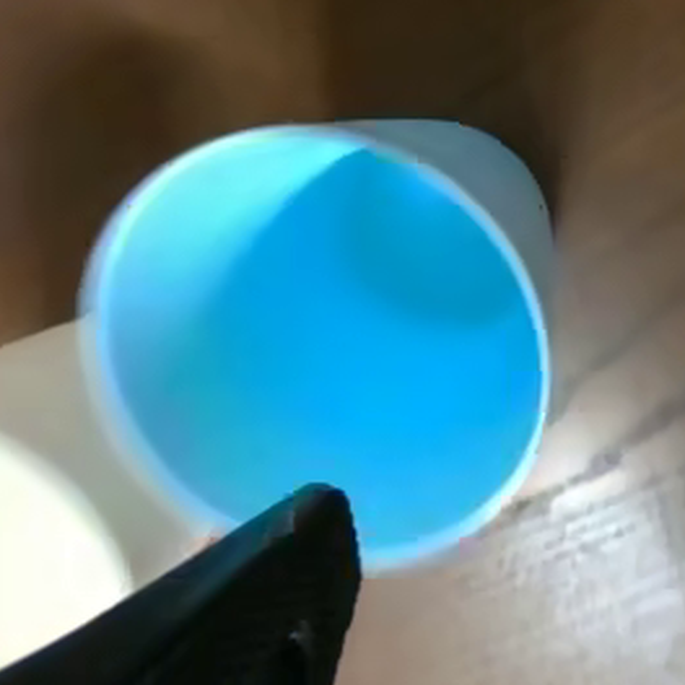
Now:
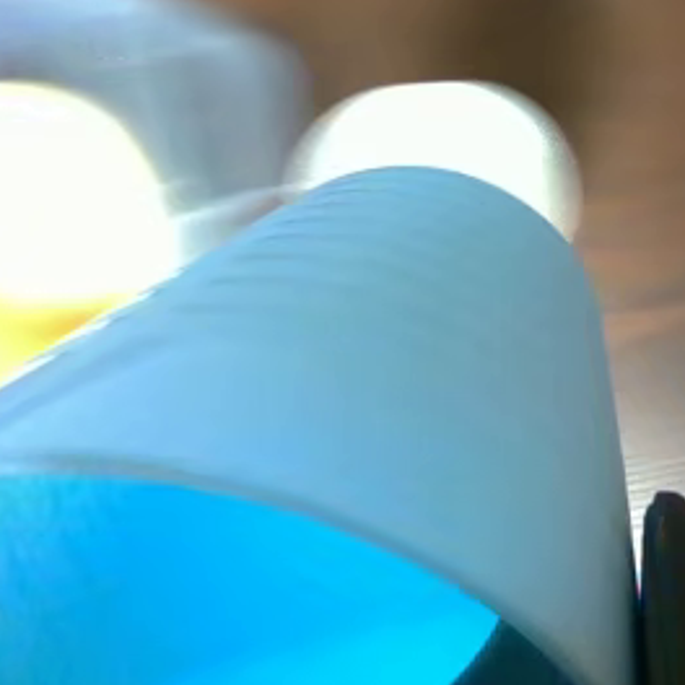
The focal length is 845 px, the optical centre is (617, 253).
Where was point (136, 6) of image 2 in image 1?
out of view
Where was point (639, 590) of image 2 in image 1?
on the gripper
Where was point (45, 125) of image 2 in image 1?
out of view
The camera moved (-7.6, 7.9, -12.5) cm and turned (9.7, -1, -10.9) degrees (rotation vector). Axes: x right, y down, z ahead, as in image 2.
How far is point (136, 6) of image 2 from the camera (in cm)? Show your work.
In image 1: out of view, so can't triangulate
Depth ≈ 35.6 cm
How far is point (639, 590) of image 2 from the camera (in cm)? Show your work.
In image 1: it moves with the camera, so can't triangulate
Depth ≈ 7.3 cm
